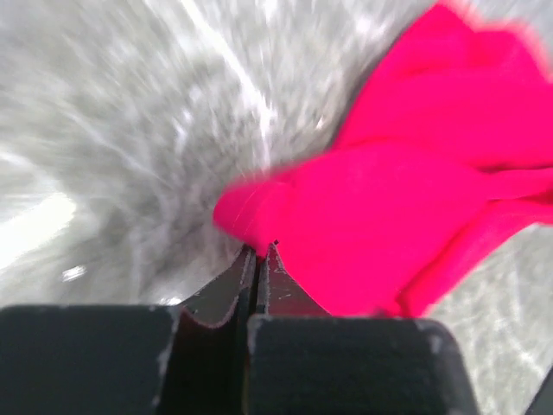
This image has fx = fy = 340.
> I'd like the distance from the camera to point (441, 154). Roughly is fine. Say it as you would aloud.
Twenty-five centimetres.
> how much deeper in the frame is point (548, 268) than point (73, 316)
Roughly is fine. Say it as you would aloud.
Thirty-six centimetres.
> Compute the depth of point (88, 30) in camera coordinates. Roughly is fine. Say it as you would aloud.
Seventeen centimetres.
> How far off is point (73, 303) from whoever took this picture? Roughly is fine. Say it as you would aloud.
Eighteen centimetres.
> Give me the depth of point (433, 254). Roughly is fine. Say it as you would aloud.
Twenty-four centimetres.
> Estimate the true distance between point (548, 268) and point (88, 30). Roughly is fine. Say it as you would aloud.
Fifty centimetres.
